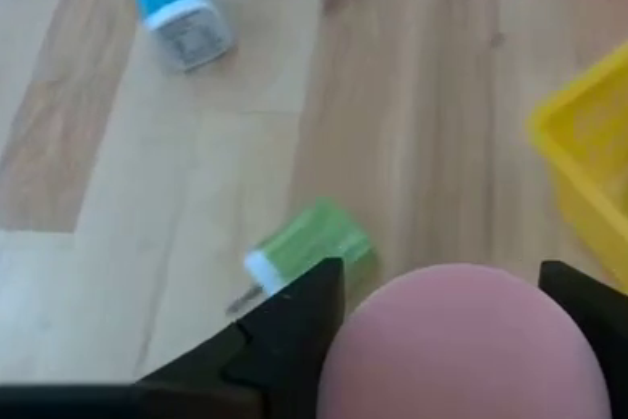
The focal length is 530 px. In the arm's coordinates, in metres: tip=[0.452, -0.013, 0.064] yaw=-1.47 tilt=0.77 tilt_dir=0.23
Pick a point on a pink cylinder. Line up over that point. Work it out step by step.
Pink cylinder: pixel (464, 368)
Spot straight below the gripper: (445, 283)
Error right in the picture ≈ 0.003 m
Error up in the picture ≈ -0.019 m
Picture right, in the arm's axes = (cos(yaw), sin(yaw)) = (cos(-1.47), sin(-1.47)) = (0.101, -0.995)
Picture up, in the arm's axes = (-sin(yaw), cos(yaw)) = (0.995, 0.101)
Move = error right · picture right + error up · picture up = 0.003 · (0.101, -0.995) + (-0.019) · (0.995, 0.101) = (-0.019, -0.005) m
Goal = tip + move = (0.452, -0.013) + (-0.019, -0.005) = (0.433, -0.018) m
Length of the move = √((-0.019)² + (-0.005)²) = 0.01965 m
Lined up before the move (within 0.02 m)? 0.01965 < 0.02, so yes
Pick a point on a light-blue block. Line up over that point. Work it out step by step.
Light-blue block: pixel (179, 12)
Spot straight below the gripper: (445, 283)
Error right in the picture ≈ -0.102 m
Error up in the picture ≈ 0.120 m
Picture right, in the arm's axes = (cos(yaw), sin(yaw)) = (cos(-1.47), sin(-1.47)) = (0.101, -0.995)
Picture up, in the arm's axes = (-sin(yaw), cos(yaw)) = (0.995, 0.101)
Move = error right · picture right + error up · picture up = -0.102 · (0.101, -0.995) + 0.120 · (0.995, 0.101) = (0.109, 0.114) m
Goal = tip + move = (0.452, -0.013) + (0.109, 0.114) = (0.561, 0.101) m
Length of the move = √(0.109² + 0.114²) = 0.158 m
Lined up before the move (within 0.02 m)? 0.158 ≥ 0.02, so no
